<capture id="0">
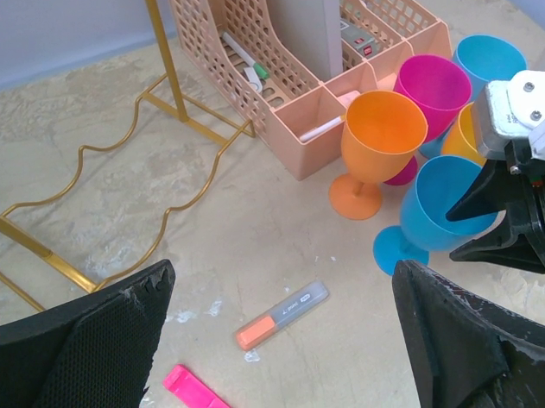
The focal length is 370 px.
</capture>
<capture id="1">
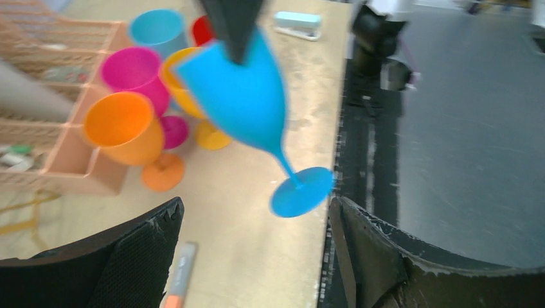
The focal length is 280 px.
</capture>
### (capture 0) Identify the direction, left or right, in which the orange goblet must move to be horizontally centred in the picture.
left

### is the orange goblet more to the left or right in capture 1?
left

